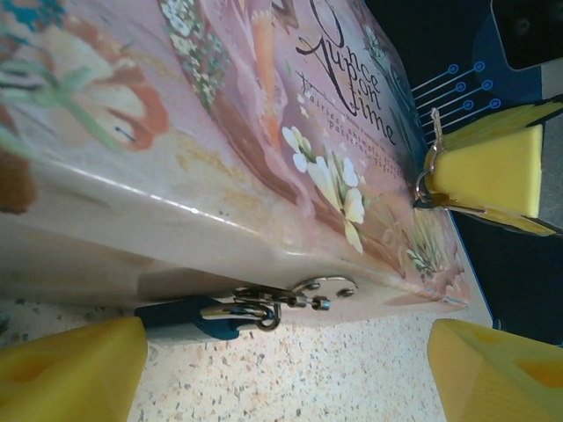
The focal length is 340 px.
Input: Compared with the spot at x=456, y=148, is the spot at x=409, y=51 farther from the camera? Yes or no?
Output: yes
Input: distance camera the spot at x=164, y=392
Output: The spot at x=164, y=392 has a depth from the camera of 12.4 cm.
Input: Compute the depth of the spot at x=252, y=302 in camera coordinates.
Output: From where the picture was taken, the spot at x=252, y=302 is about 9.0 cm away.
